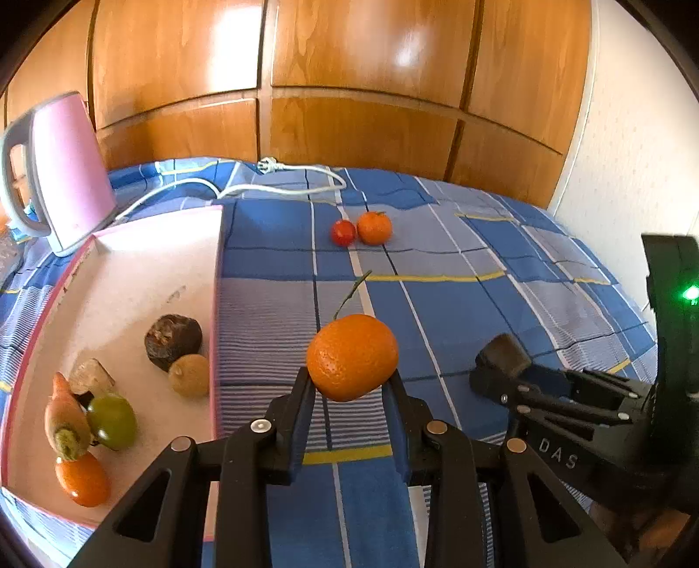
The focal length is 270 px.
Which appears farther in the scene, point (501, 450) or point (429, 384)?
point (429, 384)

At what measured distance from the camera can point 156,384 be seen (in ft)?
0.440

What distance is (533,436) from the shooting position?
0.263 feet

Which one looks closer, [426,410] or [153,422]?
[426,410]

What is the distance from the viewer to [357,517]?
0.334ft

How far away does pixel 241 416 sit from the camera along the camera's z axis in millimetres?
134

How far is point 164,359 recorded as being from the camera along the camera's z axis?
0.131m

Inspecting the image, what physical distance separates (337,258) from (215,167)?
319 millimetres

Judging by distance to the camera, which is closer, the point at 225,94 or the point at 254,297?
the point at 254,297

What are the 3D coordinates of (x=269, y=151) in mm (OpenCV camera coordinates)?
(-141, -277, 416)

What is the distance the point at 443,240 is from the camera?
11.90 inches

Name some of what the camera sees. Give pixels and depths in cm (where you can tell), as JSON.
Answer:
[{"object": "pink kettle", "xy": [65, 174]}, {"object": "carrot", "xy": [65, 421]}, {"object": "small orange fruit", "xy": [83, 478]}, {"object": "green fruit", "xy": [112, 420]}, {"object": "pale chunk", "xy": [91, 375]}, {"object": "blue checked cloth", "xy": [459, 315], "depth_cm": 21.7}]

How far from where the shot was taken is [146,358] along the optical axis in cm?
14.6

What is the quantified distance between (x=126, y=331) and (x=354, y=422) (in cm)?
18.3

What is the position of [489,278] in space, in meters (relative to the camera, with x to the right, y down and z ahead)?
(0.152, -0.028, 0.258)

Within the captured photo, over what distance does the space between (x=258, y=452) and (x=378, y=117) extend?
1.680 ft

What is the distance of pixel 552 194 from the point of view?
55.1cm

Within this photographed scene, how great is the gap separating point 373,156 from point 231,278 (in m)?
0.381
